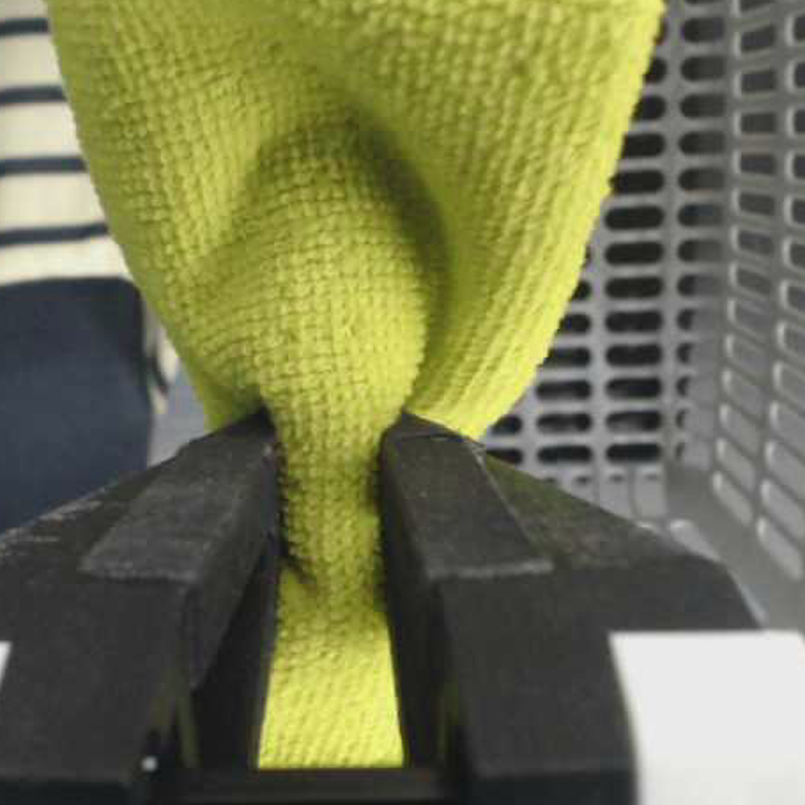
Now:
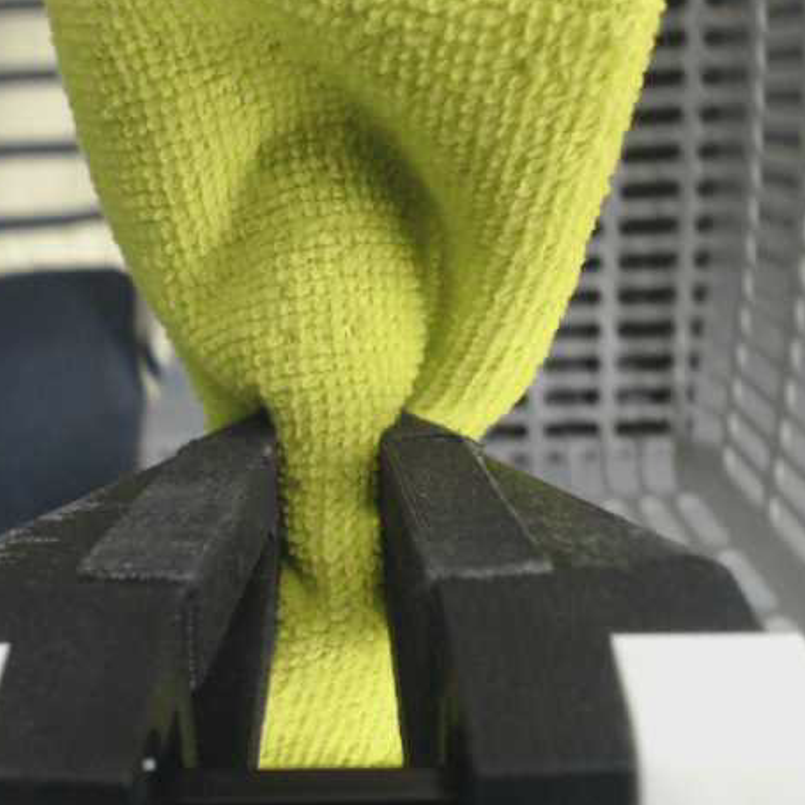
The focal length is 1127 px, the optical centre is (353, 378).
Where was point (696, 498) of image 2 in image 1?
[687, 521]
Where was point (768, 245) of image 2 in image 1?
[749, 270]
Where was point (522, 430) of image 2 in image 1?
[517, 453]
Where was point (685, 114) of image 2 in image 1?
[668, 147]
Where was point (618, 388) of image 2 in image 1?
[608, 413]
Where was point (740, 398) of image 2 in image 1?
[726, 421]
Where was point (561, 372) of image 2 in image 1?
[552, 397]
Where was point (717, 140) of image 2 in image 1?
[699, 172]
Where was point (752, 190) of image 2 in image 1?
[733, 218]
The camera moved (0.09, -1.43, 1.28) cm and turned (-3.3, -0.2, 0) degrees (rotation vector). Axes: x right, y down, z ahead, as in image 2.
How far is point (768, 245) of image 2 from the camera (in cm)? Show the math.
Same point in image 1: (749, 270)
Lens distortion: small
Corrected for the turn = (749, 270) rotated by (3.3, 0.2, 0) degrees = (756, 204)
Shift in y = 204 - 245 = -41 px
Pixels from centre = 204 - 378 = -174 px
Depth = (focal length * move down - pixels from centre * move ahead) / shift = (1127 * (-1.43) - (-174) * 1.28) / (-41) = (-1611.61 - (-222.72)) / (-41) = -1388.89 / (-41) = 33.9 cm
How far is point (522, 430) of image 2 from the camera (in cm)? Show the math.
Same point in image 1: (517, 453)
Lens distortion: small
Corrected for the turn = (517, 453) rotated by (3.3, 0.2, 0) degrees = (521, 388)
Shift in y = 388 - 430 = -42 px
Pixels from centre = 388 - 378 = 10 px
Depth = (focal length * move down - pixels from centre * move ahead) / shift = (1127 * (-1.43) - 10 * 1.28) / (-42) = (-1611.61 - 12.8) / (-42) = -1624.41 / (-42) = 38.7 cm
